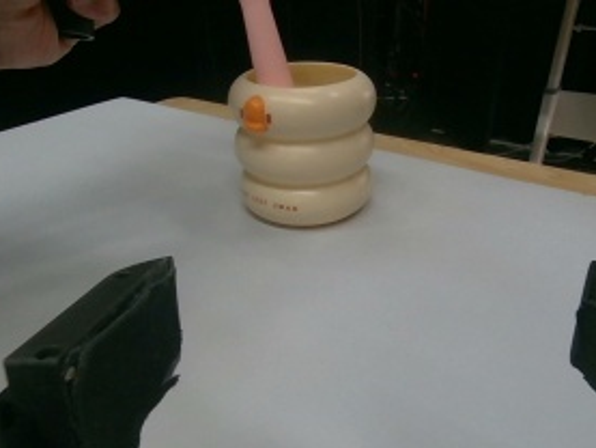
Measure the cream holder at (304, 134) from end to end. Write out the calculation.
Real size ≈ 9.6 cm
Opposite edges: (235, 144), (373, 144)
Size in pixels = 373 - 235 = 138 px
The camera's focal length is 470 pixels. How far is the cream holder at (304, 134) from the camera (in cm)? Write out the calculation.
Depth = focal length · real size / size in pixels = 470 · 9.6 / 138 = 32.7 cm
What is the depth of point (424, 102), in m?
2.092
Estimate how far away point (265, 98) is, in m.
0.293
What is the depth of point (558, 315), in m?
0.258
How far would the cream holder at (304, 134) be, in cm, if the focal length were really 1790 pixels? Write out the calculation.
Depth = focal length · real size / size in pixels = 1790 · 9.6 / 138 = 124.5 cm
